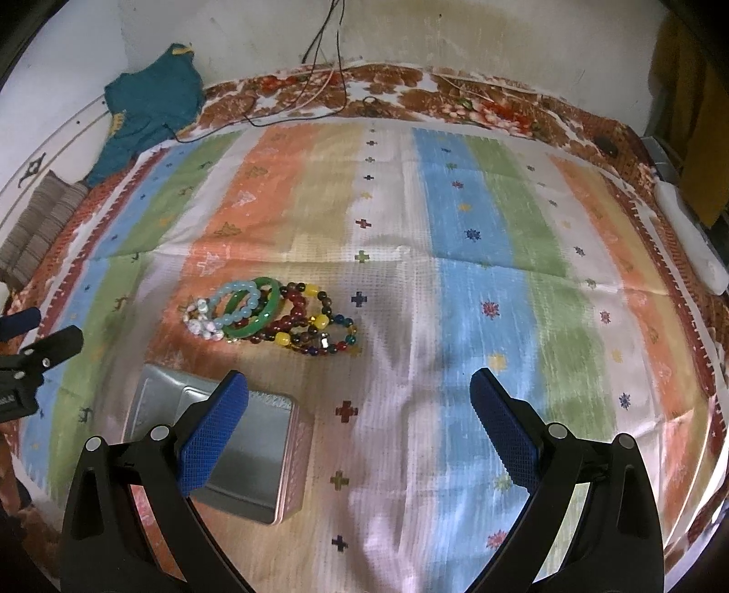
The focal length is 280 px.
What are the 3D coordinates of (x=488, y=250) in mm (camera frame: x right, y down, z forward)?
(157, -60, 325)

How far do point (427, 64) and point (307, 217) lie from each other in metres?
0.752

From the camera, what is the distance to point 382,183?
1.297ft

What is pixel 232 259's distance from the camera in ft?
1.046

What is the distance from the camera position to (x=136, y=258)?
317 millimetres

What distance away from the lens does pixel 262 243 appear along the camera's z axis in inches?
13.06

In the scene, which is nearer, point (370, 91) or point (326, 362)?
point (326, 362)

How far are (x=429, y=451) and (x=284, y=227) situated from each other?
12.06 inches

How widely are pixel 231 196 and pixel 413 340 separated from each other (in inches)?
13.76

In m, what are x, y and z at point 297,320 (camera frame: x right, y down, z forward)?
(-0.064, 0.022, 0.268)

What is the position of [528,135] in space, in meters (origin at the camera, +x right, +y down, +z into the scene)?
(0.434, -0.427, 0.552)

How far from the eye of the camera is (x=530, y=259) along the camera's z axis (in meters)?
0.319

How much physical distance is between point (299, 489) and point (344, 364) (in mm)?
118

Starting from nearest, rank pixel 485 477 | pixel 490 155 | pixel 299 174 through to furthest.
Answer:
pixel 485 477, pixel 299 174, pixel 490 155

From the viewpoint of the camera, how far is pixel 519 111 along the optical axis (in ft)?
1.880

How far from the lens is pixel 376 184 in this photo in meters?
0.394

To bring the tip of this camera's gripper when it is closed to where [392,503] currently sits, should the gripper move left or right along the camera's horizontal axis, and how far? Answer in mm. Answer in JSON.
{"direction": "right", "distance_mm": 21}

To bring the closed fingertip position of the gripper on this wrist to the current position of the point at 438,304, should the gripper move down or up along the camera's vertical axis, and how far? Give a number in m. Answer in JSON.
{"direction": "up", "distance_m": 0.030}

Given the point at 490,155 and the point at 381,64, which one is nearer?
the point at 490,155

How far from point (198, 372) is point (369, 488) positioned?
7.71 inches

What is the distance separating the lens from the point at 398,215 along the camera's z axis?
355mm

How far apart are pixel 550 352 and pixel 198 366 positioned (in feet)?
1.220

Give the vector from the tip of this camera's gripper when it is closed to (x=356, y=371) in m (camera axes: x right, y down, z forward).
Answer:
(-0.008, 0.029, 0.114)

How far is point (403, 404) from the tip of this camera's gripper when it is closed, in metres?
0.117

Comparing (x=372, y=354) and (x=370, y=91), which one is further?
(x=370, y=91)

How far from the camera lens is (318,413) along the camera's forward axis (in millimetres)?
224

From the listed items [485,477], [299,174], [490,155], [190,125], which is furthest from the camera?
[190,125]
